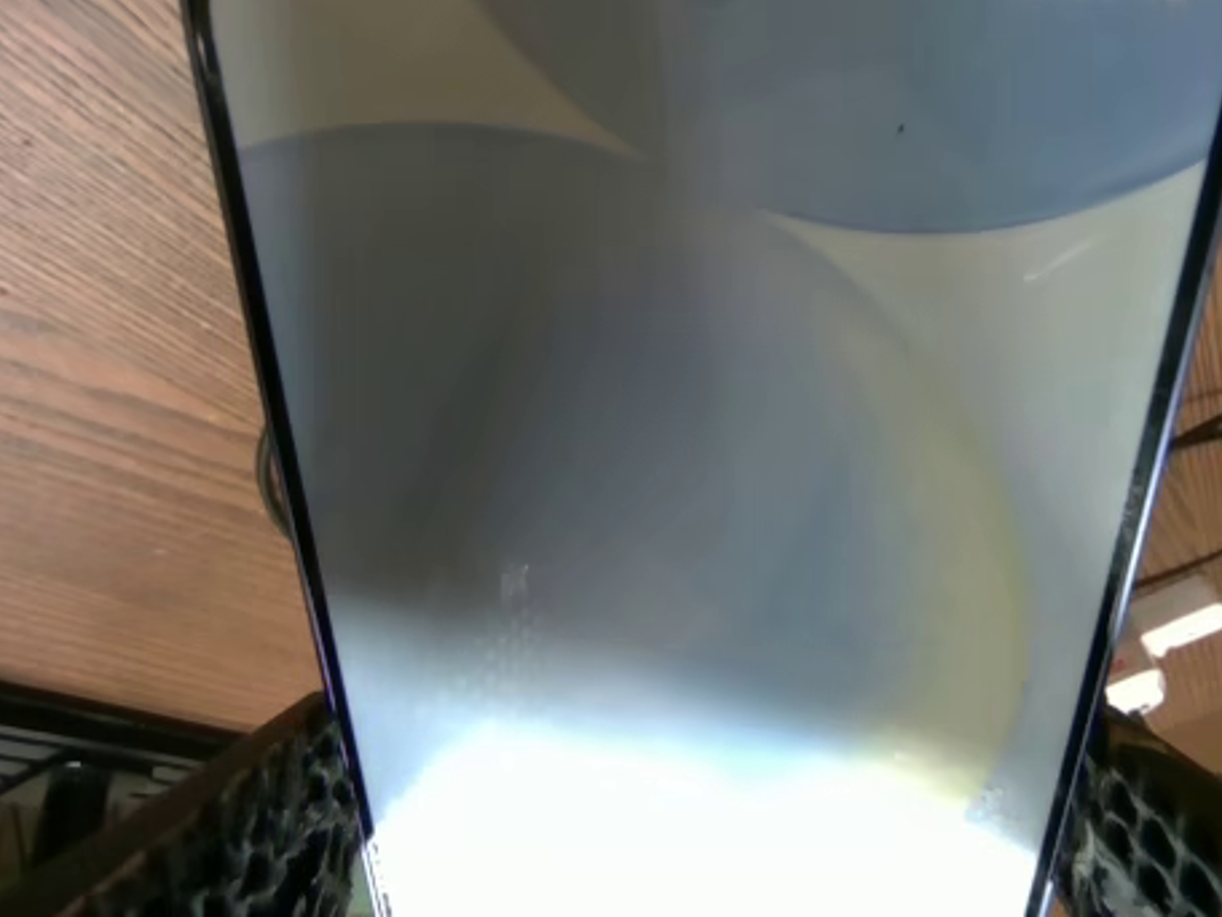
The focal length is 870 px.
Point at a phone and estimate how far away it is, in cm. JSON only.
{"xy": [727, 231], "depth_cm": 6.6}
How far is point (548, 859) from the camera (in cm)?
9.3
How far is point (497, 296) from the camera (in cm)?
6.8
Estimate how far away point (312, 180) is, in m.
0.064
